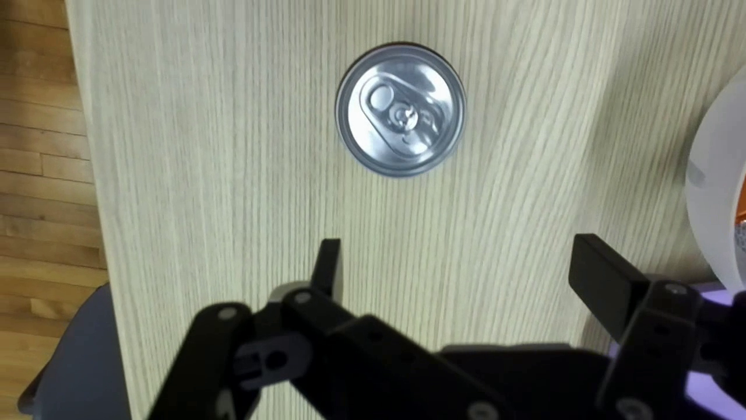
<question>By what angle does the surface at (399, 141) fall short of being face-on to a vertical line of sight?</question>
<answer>about 4°</answer>
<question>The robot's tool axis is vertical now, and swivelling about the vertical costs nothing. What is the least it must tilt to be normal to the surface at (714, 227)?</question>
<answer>about 85°</answer>
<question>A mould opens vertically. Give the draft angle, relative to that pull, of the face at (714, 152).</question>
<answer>about 10°</answer>
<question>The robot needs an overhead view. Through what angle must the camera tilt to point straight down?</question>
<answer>about 19°</answer>
